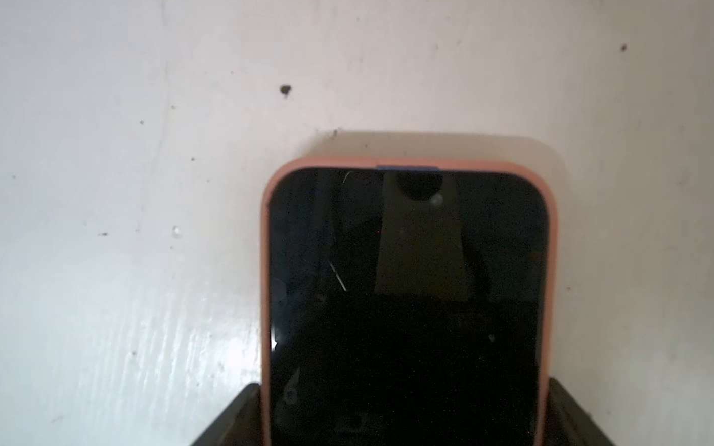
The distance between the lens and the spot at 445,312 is 8.4 cm.
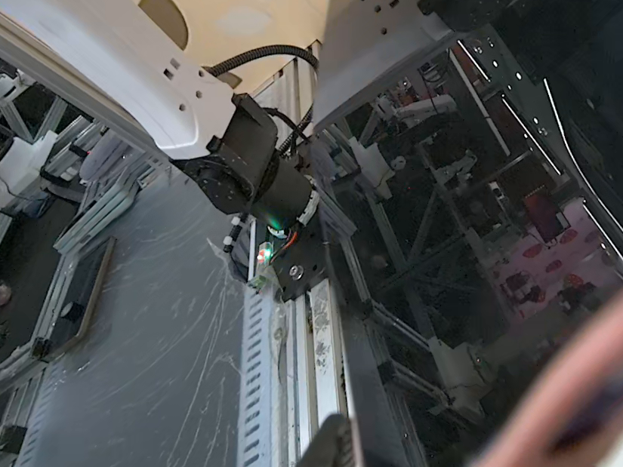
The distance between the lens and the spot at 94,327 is 80.7 cm.
